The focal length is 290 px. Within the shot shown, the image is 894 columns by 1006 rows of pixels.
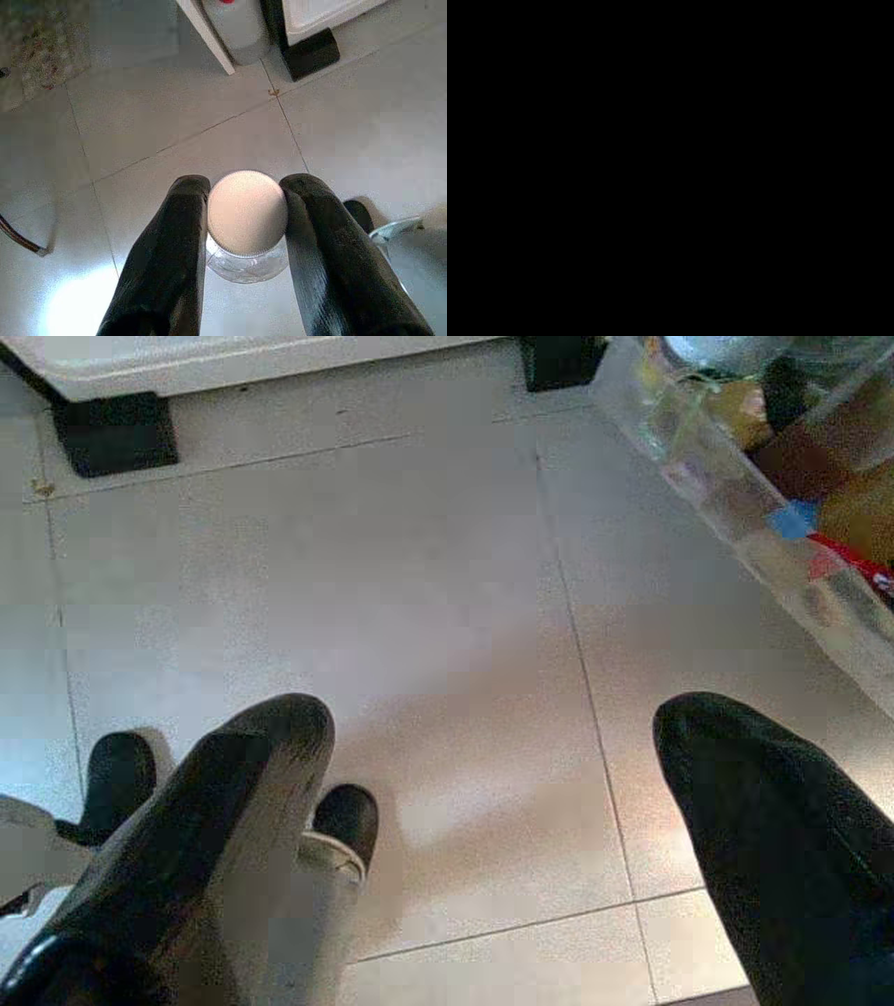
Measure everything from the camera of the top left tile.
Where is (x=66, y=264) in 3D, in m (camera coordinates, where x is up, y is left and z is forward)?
(-0.283, 0.466, 0.834)

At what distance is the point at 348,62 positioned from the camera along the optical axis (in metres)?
0.635

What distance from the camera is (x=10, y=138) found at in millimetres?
946

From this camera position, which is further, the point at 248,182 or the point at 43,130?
the point at 43,130

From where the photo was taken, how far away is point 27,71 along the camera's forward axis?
0.933m

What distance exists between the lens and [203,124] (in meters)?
0.729

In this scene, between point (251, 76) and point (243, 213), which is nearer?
point (243, 213)

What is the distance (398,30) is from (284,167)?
383 millimetres

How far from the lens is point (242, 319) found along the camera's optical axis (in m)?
0.667

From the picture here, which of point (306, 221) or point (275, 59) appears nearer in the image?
point (306, 221)

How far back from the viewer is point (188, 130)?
74.1 cm

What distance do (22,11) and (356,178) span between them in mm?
1158

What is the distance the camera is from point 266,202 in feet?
0.293

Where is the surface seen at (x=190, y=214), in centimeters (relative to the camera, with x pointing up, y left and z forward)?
(-1.2, 0.9, 7.6)

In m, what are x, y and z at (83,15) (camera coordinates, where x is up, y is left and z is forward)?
(0.476, 0.439, 0.876)

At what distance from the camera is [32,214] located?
890 mm

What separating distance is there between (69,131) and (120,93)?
0.210 metres

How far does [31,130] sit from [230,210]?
1050 mm

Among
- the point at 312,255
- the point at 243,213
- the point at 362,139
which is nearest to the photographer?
the point at 312,255

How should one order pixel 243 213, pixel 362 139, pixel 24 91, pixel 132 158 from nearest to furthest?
1. pixel 243 213
2. pixel 362 139
3. pixel 132 158
4. pixel 24 91

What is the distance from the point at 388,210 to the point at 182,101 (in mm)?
549

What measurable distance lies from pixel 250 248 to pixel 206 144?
645 mm

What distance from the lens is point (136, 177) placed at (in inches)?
30.76
